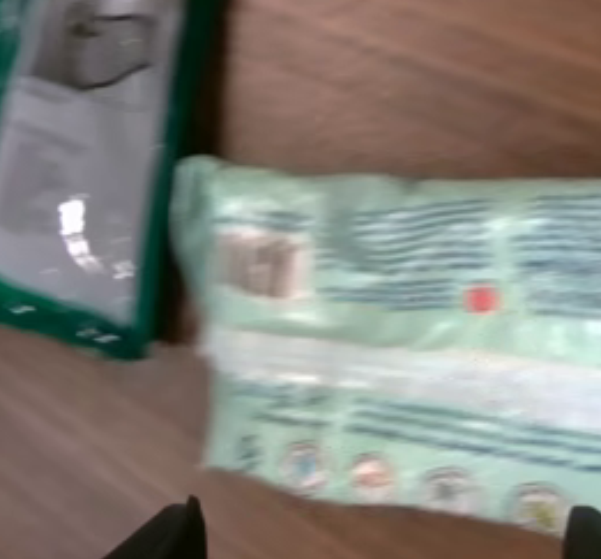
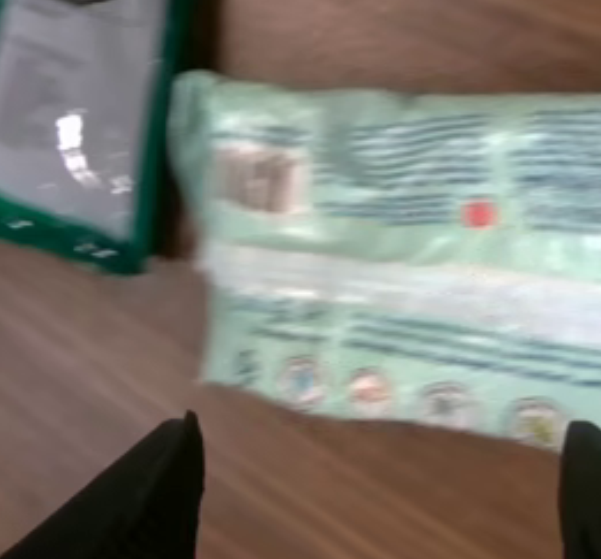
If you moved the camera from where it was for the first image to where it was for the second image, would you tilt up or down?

down

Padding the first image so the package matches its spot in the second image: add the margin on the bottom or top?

bottom

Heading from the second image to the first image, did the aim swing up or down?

up

